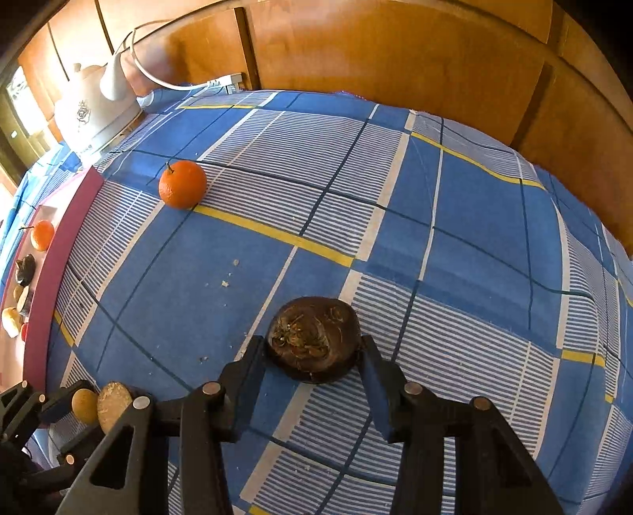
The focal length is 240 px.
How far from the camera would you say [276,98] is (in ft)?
0.793

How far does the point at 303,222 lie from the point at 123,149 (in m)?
0.323

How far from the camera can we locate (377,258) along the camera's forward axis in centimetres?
14.3

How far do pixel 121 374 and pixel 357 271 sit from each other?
0.171 m

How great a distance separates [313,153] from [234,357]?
0.550 ft

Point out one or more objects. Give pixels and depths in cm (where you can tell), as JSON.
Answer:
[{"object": "tangerine", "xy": [182, 184], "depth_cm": 15.0}, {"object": "dark brown shrivelled fruit", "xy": [314, 339], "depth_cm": 10.5}, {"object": "white kettle", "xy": [95, 115]}]

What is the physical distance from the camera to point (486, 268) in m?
0.135

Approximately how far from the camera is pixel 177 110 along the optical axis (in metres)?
0.269

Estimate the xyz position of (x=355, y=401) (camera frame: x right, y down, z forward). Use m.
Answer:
(0.022, 0.063, 0.110)

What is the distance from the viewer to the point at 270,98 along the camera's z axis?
24.5 centimetres

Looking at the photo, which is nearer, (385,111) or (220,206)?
(220,206)

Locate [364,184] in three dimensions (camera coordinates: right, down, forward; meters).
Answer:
(0.040, -0.068, 0.169)

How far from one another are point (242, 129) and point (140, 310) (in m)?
0.201

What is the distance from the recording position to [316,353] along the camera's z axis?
0.103 m

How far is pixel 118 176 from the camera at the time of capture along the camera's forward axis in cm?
20.5

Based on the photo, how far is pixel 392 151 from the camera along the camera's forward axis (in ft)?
0.604

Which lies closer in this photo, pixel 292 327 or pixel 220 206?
pixel 292 327
